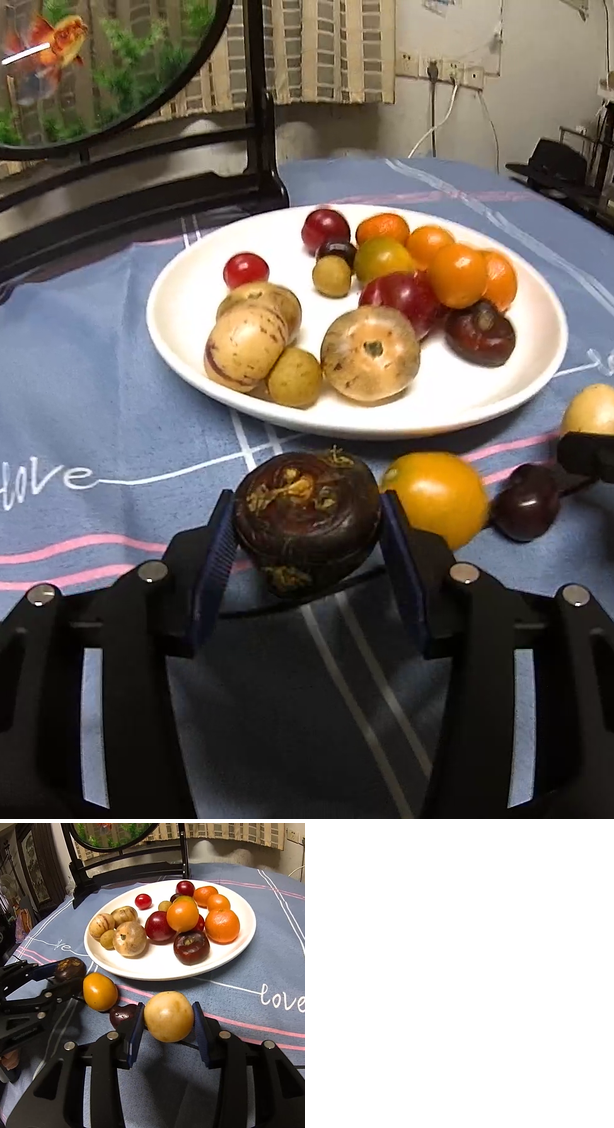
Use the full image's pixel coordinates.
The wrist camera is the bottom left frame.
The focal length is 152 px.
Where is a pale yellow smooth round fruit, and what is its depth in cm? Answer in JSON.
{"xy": [169, 1017], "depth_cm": 9.5}
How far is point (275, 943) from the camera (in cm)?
17.3
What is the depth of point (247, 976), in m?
0.15
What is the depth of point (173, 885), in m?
0.28
